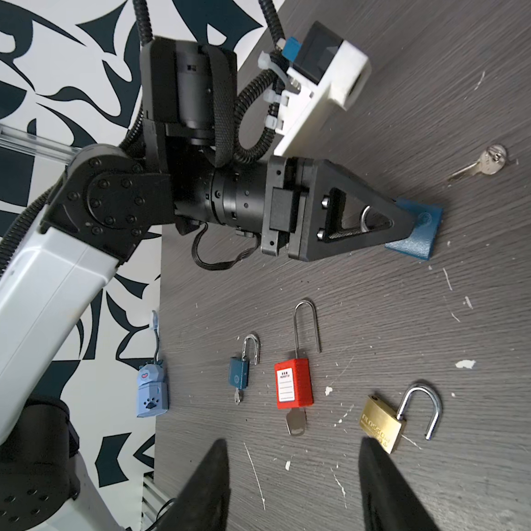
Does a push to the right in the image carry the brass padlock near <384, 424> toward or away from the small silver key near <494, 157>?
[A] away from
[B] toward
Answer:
[B] toward
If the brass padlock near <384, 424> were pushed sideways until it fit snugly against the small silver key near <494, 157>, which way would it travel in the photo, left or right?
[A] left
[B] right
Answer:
[B] right
